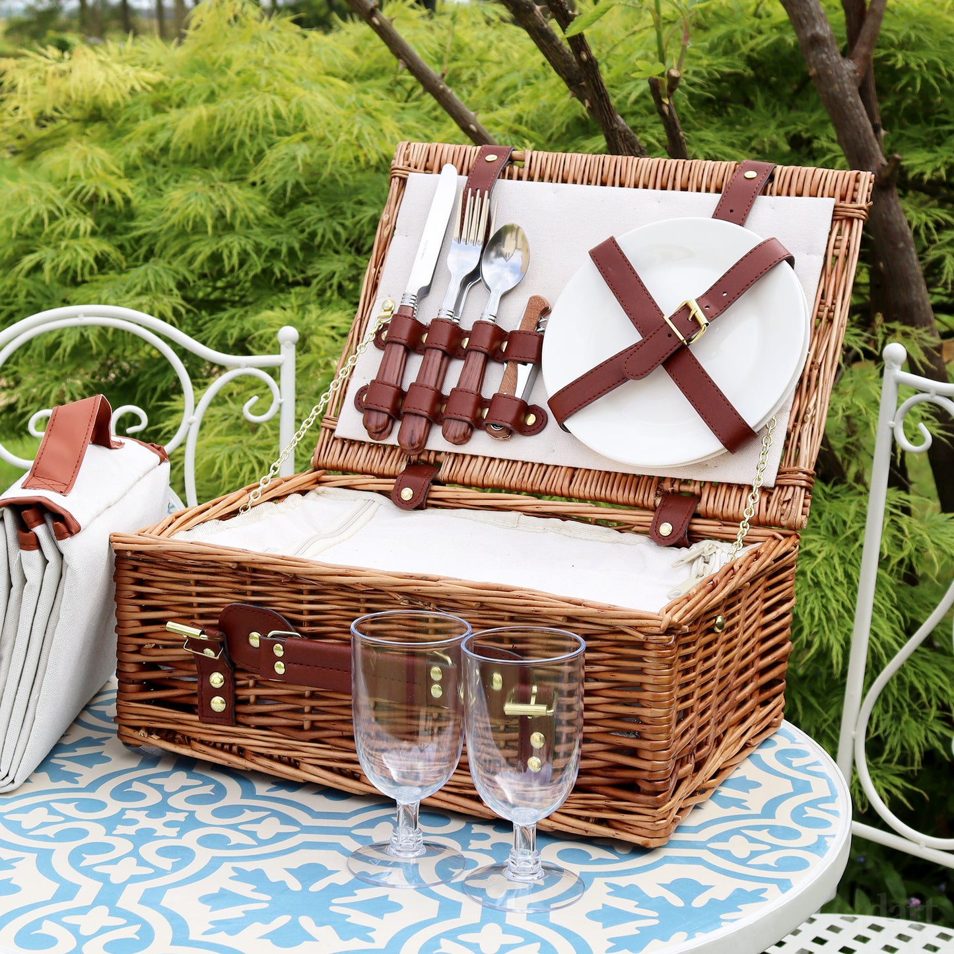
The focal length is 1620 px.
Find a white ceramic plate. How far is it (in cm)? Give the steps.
Position in the image: (723, 350)
Endpoints: (567, 420), (793, 276)
Apparent size = √((793 - 567)² + (420 - 276)²) = 268 px
True size ≈ 20.2 cm
Distance from the camera = focal length × true size / apparent size = 1620 × 20.2 / 268 = 122.1 cm
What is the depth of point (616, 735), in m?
0.960
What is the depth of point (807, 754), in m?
1.089
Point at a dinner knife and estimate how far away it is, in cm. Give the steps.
Position in the image: (415, 293)
Endpoints: (371, 438), (451, 165)
Apparent size = √((451 - 371)² + (438 - 165)²) = 284 px
True size ≈ 22.8 cm
Distance from the camera = focal length × true size / apparent size = 1620 × 22.8 / 284 = 130.1 cm
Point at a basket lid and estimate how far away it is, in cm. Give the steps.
Position in the image: (560, 246)
Endpoints: (346, 342), (846, 307)
Apparent size = √((846 - 346)² + (342 - 307)²) = 501 px
True size ≈ 38.8 cm
Distance from the camera = focal length × true size / apparent size = 1620 × 38.8 / 501 = 125.5 cm
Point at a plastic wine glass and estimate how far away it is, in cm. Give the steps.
Position in the image: (524, 752)
Endpoints: (524, 628), (524, 912)
Apparent size = 912 - 628 = 284 px
True size ≈ 15.6 cm
Distance from the camera = focal length × true size / apparent size = 1620 × 15.6 / 284 = 89.0 cm
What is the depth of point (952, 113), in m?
1.549
